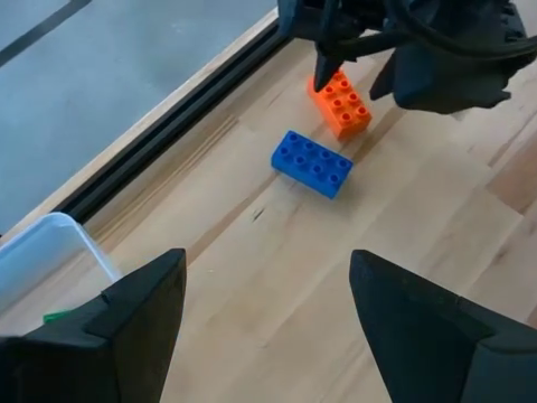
How wide is the blue block where the fingers would close on it?
a: 3.5 centimeters
b: 1.6 centimeters
a
Work out how far the blue block is from the camera's viewpoint.
a: 31.1 centimeters
b: 15.4 centimeters
a
Before I go further, how long is the blue block?
a: 9.7 centimeters
b: 6.2 centimeters
c: 23.6 centimeters
d: 15.1 centimeters
b
